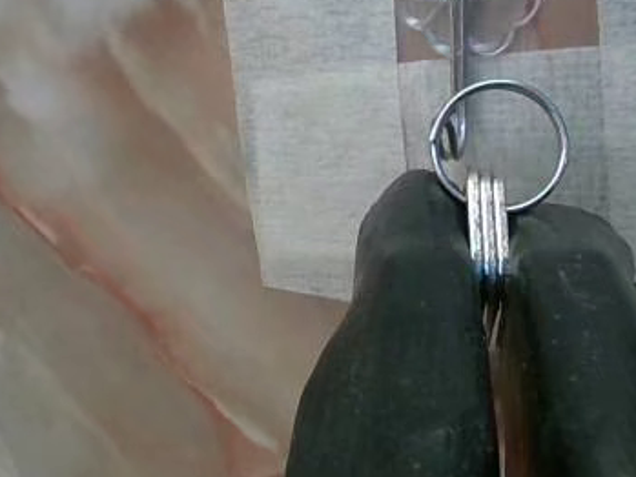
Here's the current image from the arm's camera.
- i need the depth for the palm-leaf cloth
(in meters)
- not in this picture
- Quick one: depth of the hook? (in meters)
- approx. 0.102 meters
